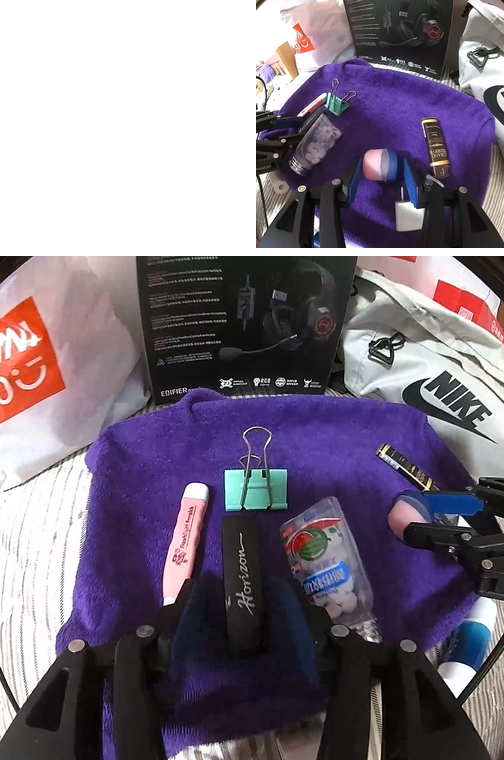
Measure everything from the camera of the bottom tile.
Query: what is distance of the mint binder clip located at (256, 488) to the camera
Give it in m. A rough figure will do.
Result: Looks like 0.16 m.
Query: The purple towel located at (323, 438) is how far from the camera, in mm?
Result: Looks like 211 mm.
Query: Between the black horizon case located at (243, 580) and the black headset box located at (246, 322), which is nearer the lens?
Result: Closer: the black horizon case
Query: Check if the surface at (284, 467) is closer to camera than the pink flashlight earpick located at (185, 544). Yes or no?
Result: No
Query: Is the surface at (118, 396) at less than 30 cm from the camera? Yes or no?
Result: Yes
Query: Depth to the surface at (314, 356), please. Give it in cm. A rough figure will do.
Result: Estimated at 23 cm.
